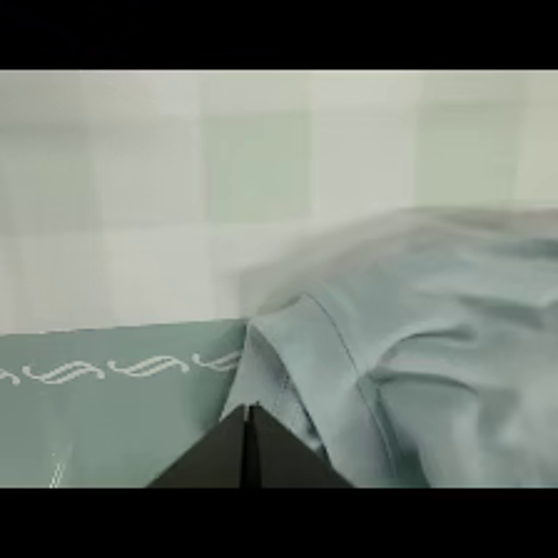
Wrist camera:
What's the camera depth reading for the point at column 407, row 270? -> about 256 mm
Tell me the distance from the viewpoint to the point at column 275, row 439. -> about 161 mm
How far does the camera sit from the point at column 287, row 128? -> about 233 mm
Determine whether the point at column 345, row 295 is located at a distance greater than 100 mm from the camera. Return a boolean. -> true
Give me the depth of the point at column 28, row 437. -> about 275 mm
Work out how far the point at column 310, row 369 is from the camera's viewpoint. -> about 254 mm
